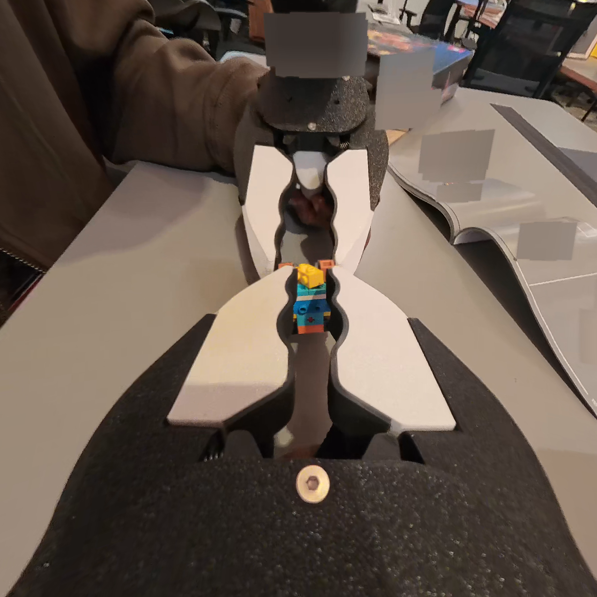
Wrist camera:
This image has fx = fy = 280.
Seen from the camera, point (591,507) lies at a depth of 15.0 cm.
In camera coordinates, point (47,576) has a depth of 4.6 cm.
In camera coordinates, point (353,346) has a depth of 8.4 cm.
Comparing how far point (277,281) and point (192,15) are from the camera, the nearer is point (277,281).
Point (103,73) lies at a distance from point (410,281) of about 33.8 cm.
